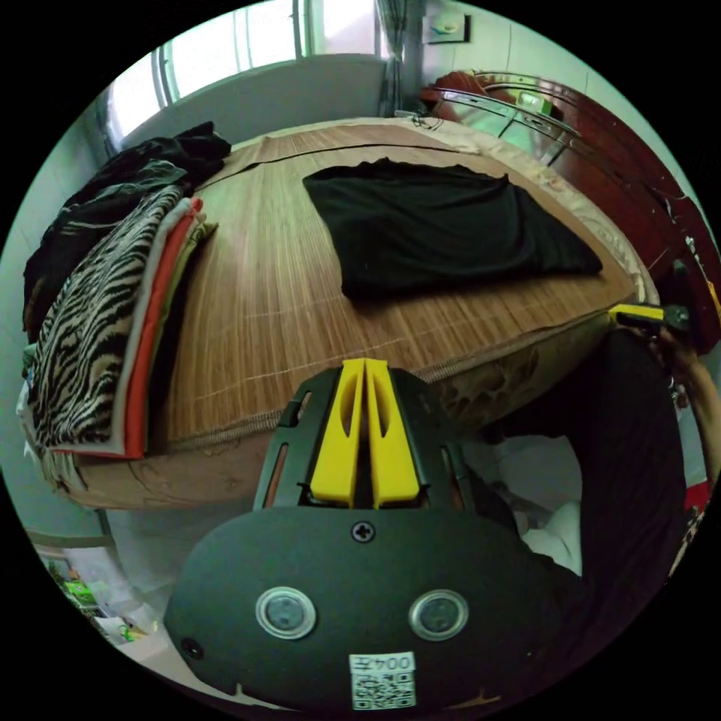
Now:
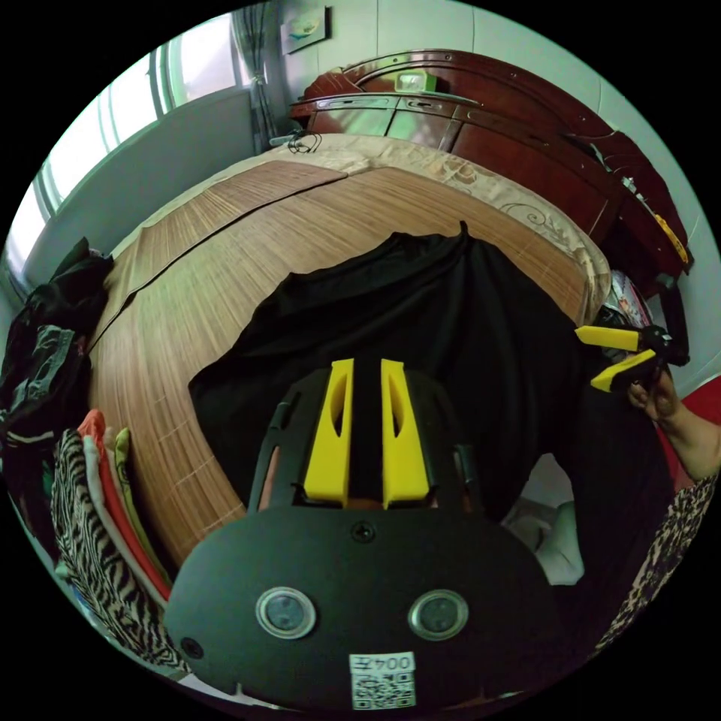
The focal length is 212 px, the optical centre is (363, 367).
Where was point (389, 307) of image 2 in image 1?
[471, 209]
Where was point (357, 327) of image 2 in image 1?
[445, 208]
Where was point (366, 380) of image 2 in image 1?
[444, 227]
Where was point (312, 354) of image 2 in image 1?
[409, 207]
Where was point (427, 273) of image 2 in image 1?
[504, 208]
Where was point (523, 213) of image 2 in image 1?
[595, 227]
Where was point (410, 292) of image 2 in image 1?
[488, 210]
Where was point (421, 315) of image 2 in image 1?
[493, 221]
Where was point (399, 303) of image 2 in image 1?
[478, 210]
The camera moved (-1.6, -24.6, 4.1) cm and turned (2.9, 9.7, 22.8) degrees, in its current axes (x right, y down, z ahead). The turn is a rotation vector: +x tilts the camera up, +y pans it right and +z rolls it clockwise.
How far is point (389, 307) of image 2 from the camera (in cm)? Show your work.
In image 1: (471, 209)
Lens distortion: too large to triangulate
Estimated depth ~ 30.6 cm
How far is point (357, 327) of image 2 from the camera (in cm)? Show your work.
In image 1: (445, 208)
Lens distortion: too large to triangulate
Estimated depth ~ 29.3 cm
